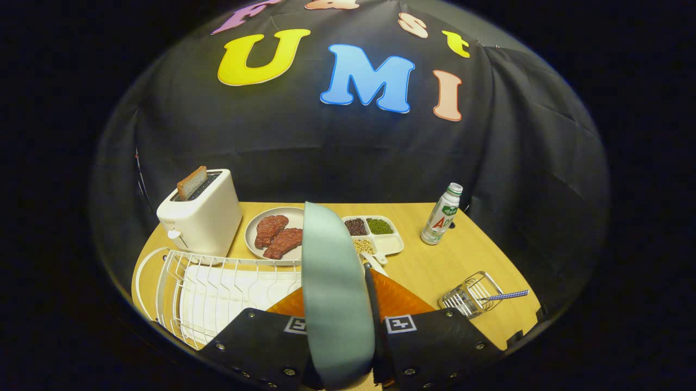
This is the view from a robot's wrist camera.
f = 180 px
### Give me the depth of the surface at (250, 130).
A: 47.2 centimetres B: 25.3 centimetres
A

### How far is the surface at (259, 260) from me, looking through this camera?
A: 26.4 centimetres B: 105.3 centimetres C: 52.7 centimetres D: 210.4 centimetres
A

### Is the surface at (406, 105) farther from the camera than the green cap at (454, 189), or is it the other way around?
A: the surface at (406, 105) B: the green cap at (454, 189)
A

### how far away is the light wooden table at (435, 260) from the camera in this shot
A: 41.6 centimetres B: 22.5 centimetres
A

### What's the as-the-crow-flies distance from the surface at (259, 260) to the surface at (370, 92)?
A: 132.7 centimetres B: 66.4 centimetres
B

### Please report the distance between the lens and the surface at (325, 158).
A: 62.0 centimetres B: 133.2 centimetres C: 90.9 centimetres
A

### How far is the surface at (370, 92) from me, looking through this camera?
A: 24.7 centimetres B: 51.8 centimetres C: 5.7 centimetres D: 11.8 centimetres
B

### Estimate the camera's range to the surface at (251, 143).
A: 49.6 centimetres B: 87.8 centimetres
A

